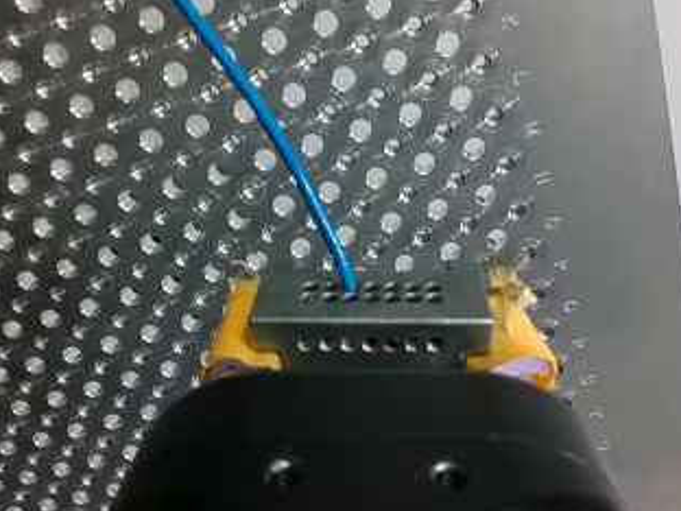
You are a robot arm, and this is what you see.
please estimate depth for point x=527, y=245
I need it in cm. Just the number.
27.0
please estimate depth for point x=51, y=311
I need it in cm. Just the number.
30.1
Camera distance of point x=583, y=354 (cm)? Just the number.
29.0
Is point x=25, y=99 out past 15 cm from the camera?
Yes
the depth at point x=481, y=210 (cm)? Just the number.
26.5
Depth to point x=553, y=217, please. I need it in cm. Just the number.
26.4
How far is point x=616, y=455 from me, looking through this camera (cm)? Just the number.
31.1
